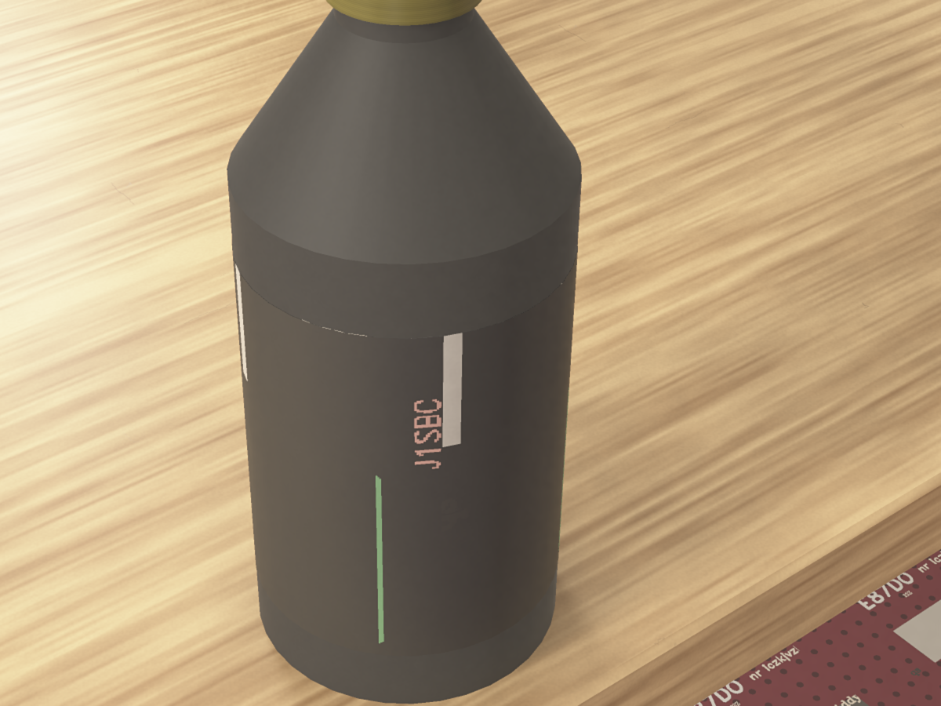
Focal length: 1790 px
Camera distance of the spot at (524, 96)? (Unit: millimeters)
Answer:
338
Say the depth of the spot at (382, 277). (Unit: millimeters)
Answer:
325
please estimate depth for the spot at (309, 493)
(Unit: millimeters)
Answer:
363
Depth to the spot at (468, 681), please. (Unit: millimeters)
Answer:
393
